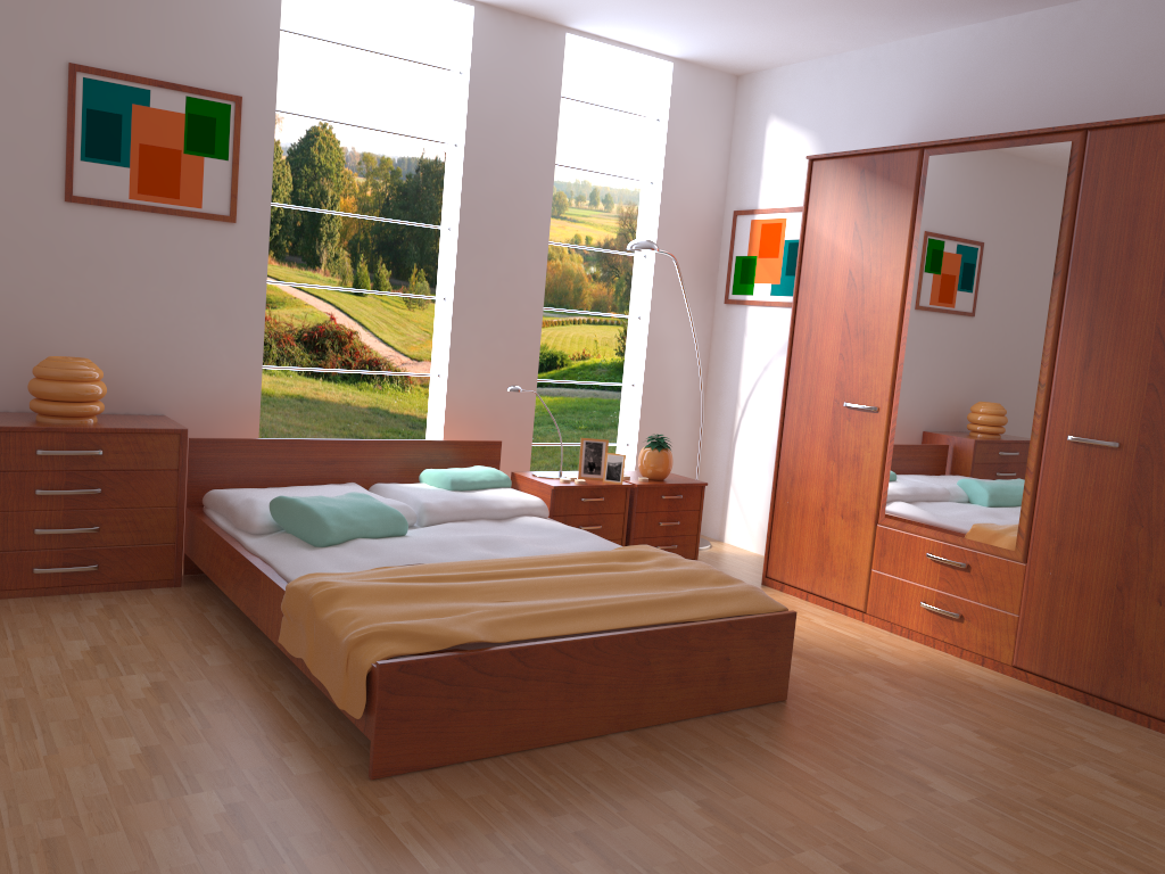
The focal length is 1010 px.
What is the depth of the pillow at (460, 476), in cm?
446.9
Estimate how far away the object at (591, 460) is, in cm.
475.4
